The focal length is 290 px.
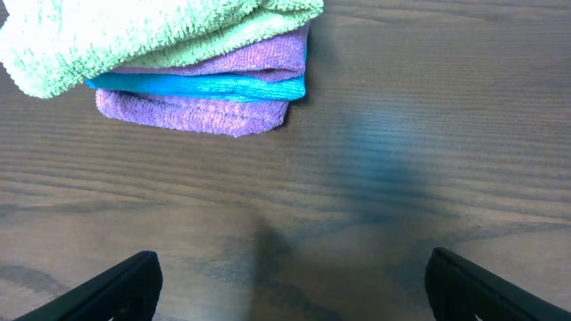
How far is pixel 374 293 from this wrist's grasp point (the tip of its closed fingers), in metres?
0.089

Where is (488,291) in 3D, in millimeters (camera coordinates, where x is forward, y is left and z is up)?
(67, -47, -30)

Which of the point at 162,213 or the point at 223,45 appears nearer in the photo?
the point at 223,45

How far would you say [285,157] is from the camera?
0.673ft

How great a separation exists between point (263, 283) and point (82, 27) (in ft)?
0.534

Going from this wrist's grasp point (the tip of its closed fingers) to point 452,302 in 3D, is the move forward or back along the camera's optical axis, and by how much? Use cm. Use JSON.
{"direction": "back", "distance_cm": 1.9}

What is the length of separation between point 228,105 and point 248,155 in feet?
0.126

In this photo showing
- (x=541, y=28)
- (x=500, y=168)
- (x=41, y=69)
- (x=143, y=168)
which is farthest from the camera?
(x=541, y=28)

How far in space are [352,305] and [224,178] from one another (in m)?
0.113

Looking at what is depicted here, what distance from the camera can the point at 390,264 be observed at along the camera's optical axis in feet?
0.541

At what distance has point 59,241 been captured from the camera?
7.57 inches

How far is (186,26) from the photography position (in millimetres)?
144

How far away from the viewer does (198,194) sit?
0.651 ft

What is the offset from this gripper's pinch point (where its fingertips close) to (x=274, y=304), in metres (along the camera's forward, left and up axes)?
(0.066, 0.007, -0.047)

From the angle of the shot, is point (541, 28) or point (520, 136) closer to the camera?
point (520, 136)

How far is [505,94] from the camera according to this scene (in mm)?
211

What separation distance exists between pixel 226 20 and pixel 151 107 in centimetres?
10.4

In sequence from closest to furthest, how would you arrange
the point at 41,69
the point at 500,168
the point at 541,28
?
the point at 41,69
the point at 500,168
the point at 541,28

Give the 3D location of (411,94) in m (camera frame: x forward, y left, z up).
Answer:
(0.220, -0.094, 0.051)

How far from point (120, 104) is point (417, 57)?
9.37 inches

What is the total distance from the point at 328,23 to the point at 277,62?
0.416 ft

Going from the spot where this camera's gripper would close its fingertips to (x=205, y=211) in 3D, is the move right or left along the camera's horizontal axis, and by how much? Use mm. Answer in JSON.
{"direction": "left", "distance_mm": 53}

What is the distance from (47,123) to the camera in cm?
24.4

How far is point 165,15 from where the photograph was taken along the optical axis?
142 mm

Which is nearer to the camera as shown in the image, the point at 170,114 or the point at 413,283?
the point at 413,283

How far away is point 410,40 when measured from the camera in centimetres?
24.7

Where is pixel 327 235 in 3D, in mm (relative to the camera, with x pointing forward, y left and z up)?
(176, -24, -46)
